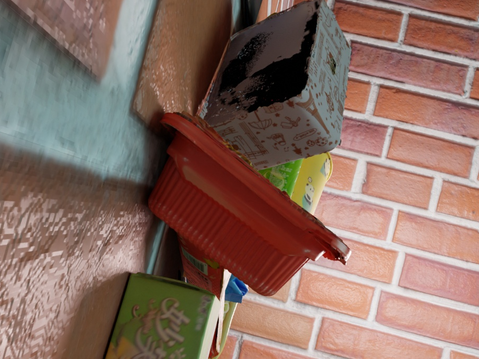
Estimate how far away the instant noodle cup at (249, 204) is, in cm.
39.8
